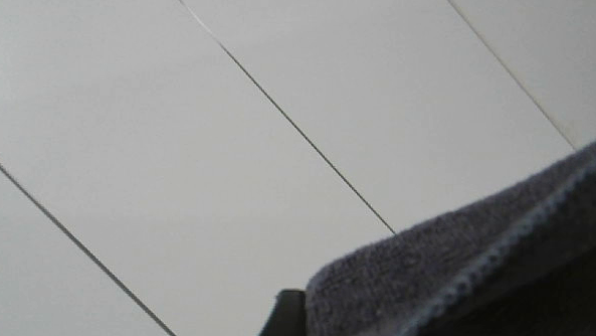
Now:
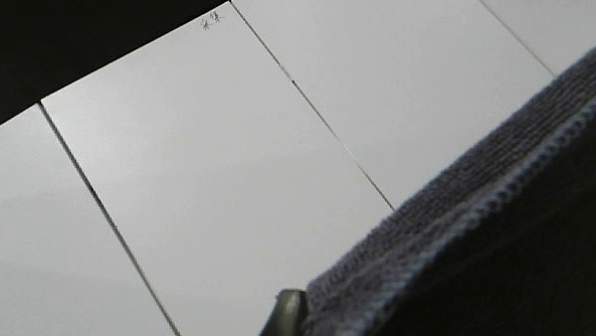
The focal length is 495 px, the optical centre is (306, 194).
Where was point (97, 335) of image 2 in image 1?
[4, 269]
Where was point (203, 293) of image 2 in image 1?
[104, 213]
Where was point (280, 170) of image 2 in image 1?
[158, 80]
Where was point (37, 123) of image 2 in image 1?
out of view
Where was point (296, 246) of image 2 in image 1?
[188, 156]
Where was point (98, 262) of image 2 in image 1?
out of view
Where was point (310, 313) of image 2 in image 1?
on the gripper
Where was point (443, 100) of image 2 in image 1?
out of view
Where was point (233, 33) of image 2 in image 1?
out of view
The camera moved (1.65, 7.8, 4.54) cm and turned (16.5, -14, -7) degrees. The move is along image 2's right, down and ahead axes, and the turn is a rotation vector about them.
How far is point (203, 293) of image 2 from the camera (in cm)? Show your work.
In image 1: (104, 213)
Lens distortion: small
Corrected for the turn = (104, 213) rotated by (-16.5, 14, 7) degrees = (220, 338)
Parallax in y = 338 - 293 = 45 px
Pixels from centre = 338 - 194 = 144 px
Depth = (focal length · move down - pixels from centre · move ahead) / parallax = (495 · 7.8 - 144 · 4.54) / 45 = (3861 - 653.76) / 45 = 3207.24 / 45 = 71.3 cm
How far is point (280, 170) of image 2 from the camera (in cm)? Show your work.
In image 1: (158, 80)
Lens distortion: small
Corrected for the turn = (158, 80) rotated by (-16.5, 14, 7) degrees = (291, 218)
Parallax in y = 218 - 170 = 48 px
Pixels from centre = 218 - 194 = 24 px
Depth = (focal length · move down - pixels from centre · move ahead) / parallax = (495 · 7.8 - 24 · 4.54) / 48 = (3861 - 108.96) / 48 = 3752.04 / 48 = 78.2 cm
